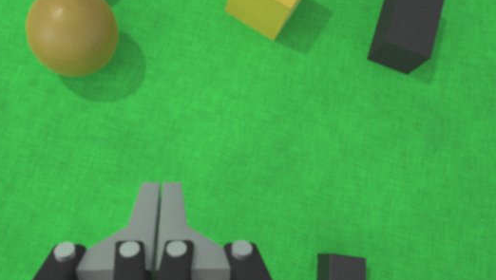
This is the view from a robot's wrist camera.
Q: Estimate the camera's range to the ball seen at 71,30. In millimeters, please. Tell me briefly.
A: Depth: 268 mm.
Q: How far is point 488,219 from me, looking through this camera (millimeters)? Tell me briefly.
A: Looks like 363 mm.
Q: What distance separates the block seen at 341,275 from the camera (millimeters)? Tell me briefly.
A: Approximately 300 mm.
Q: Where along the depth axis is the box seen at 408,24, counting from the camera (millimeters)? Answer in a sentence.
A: It's about 356 mm away.
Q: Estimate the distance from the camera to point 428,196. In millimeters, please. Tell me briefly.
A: Somewhere near 358 mm.
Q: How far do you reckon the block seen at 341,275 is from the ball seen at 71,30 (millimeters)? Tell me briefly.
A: About 248 mm apart.
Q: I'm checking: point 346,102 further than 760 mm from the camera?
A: No
